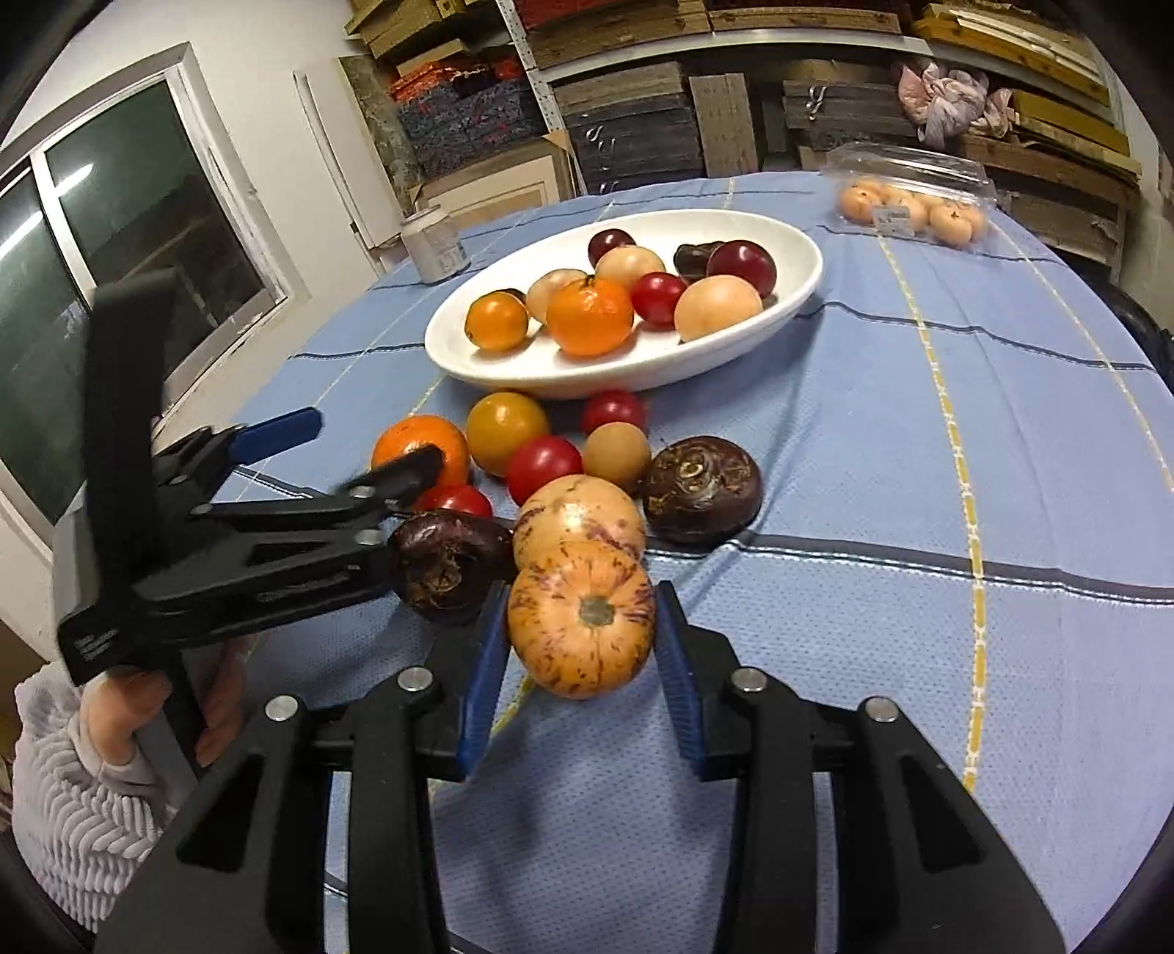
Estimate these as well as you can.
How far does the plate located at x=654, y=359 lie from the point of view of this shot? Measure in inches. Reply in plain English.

The camera is separated from the plate located at x=654, y=359 by 7 in.

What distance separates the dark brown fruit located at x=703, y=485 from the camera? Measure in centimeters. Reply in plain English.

Along the camera's viewing axis, the dark brown fruit located at x=703, y=485 is 15 cm out.

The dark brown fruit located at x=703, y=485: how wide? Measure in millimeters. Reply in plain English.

The dark brown fruit located at x=703, y=485 is approximately 42 mm in width.

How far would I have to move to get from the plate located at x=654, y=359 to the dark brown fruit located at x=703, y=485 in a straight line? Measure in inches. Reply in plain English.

As the crow flies, the plate located at x=654, y=359 to the dark brown fruit located at x=703, y=485 is 2 in.

